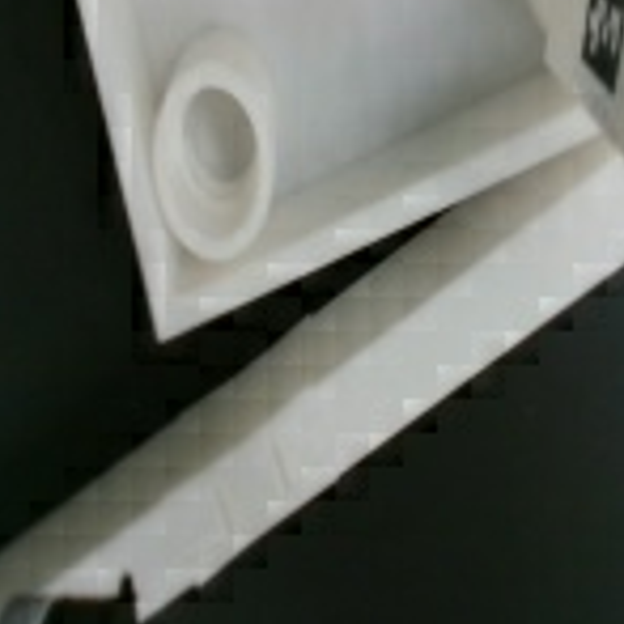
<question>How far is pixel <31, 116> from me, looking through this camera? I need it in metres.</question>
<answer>0.218 metres</answer>
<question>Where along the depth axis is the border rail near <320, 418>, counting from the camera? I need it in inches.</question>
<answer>8.4 inches</answer>
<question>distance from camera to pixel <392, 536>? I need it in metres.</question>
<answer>0.258 metres</answer>
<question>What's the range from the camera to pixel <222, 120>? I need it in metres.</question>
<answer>0.212 metres</answer>
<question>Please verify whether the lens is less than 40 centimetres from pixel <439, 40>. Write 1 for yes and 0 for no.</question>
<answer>1</answer>
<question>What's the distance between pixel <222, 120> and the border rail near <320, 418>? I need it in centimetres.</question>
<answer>6.1 centimetres</answer>
